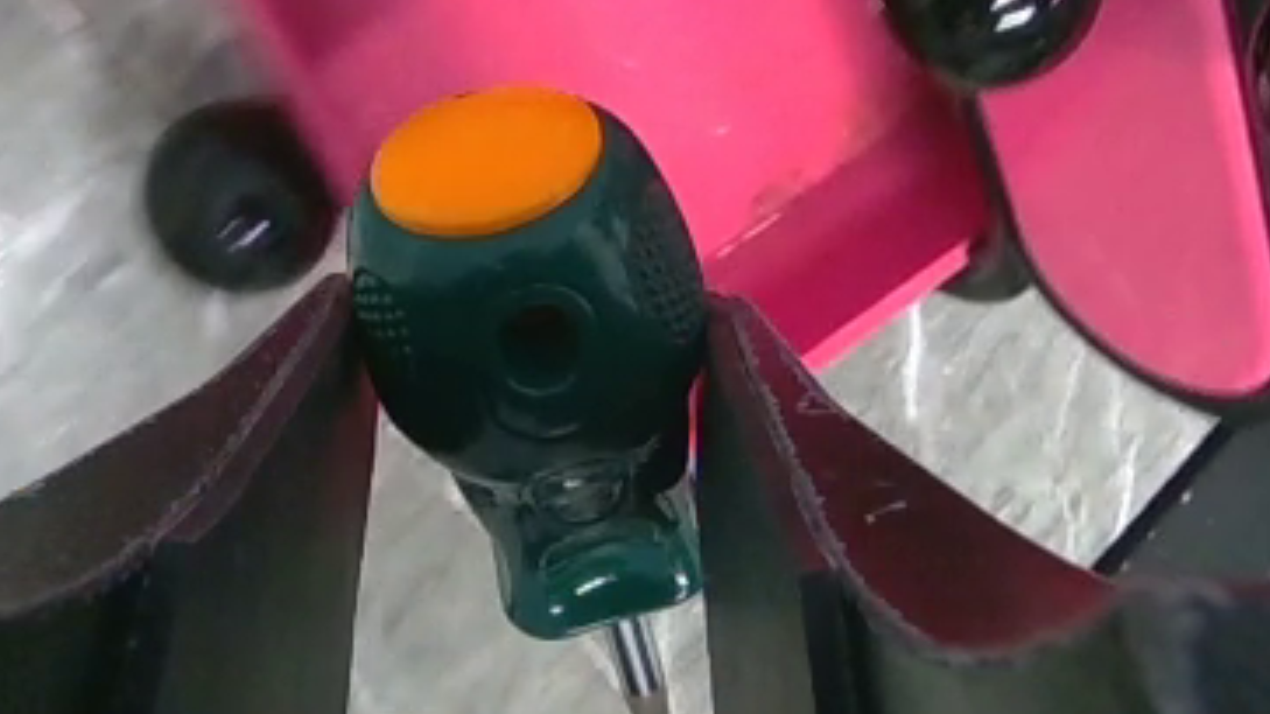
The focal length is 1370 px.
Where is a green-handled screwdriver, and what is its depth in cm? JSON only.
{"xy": [530, 292], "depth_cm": 13.1}
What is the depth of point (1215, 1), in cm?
16.8
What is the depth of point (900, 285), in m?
0.267
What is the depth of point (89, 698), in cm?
6.1
